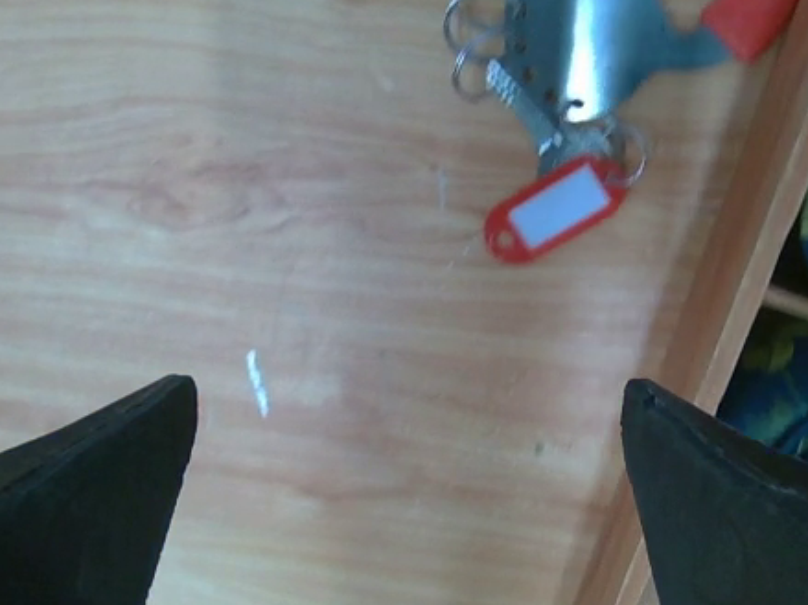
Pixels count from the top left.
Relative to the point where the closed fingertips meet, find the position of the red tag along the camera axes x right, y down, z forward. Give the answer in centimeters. 5.2, -5.3, 7.8
